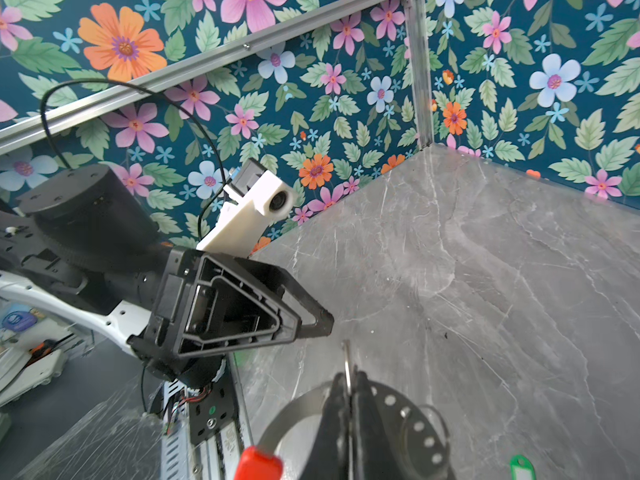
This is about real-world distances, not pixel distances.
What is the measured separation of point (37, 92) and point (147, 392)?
1.675ft

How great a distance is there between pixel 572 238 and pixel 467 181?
249 mm

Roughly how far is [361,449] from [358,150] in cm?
79.7

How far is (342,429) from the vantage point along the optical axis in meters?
0.069

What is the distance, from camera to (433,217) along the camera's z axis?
57.6 cm

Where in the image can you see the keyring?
(522, 470)

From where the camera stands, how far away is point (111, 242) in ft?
0.728

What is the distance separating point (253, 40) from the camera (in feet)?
1.835

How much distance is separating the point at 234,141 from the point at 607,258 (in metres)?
0.749

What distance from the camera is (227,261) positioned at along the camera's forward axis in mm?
193

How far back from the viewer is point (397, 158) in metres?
0.863

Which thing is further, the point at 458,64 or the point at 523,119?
the point at 458,64

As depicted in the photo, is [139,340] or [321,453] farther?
[139,340]

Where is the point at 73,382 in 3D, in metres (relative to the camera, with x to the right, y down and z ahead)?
(-0.484, 0.263, 0.605)

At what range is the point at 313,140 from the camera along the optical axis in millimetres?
727

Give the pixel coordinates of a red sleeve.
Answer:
(258,463)

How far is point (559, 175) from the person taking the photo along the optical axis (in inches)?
20.80

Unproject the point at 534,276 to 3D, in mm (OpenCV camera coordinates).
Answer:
(349, 55, 403)

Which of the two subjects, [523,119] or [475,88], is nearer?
[523,119]
